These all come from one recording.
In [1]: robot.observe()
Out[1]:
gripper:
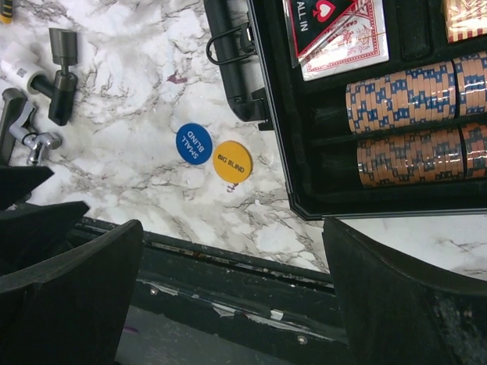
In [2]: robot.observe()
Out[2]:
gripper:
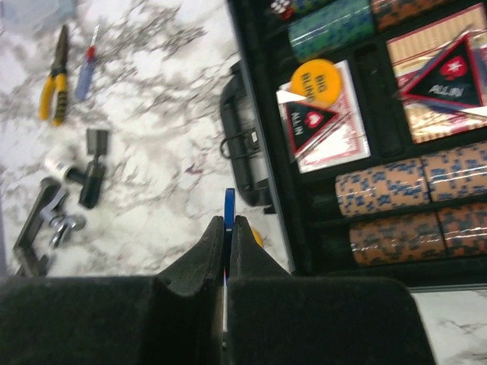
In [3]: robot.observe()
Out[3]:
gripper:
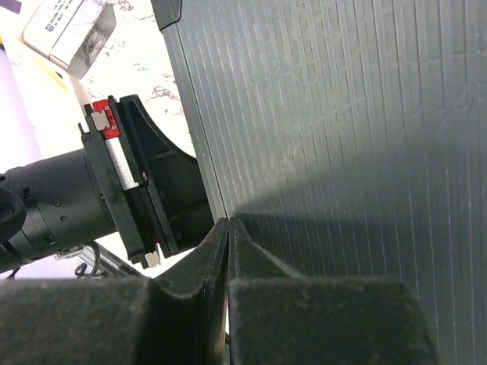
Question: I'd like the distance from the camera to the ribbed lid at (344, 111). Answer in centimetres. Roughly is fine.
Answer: About 9 cm

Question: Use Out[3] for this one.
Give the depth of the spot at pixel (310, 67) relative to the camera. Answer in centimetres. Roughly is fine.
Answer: About 10 cm

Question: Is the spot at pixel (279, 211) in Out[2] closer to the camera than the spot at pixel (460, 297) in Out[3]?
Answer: Nope

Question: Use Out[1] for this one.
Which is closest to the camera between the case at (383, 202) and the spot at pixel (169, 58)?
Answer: The case at (383, 202)

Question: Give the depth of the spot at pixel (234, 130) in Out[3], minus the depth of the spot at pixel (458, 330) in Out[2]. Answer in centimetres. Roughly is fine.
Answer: -14 cm

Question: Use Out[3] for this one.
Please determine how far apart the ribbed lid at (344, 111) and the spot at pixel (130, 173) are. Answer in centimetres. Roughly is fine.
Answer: About 12 cm

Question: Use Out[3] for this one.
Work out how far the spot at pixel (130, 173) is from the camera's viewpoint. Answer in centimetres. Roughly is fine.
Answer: About 17 cm

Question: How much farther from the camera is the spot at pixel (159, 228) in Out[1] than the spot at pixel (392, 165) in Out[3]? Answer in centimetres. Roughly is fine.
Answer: 34 cm

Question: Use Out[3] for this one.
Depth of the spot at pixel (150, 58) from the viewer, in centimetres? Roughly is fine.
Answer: About 30 cm

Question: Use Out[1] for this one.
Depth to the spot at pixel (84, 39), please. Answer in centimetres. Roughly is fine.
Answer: About 38 cm

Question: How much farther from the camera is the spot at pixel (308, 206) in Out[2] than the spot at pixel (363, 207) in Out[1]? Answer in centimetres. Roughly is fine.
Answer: 6 cm

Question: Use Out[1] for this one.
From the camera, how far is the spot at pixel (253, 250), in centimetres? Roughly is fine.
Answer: About 37 cm

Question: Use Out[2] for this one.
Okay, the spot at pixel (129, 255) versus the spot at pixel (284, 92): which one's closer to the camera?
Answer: The spot at pixel (284, 92)

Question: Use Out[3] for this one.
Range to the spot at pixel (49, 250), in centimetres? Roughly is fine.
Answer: About 17 cm

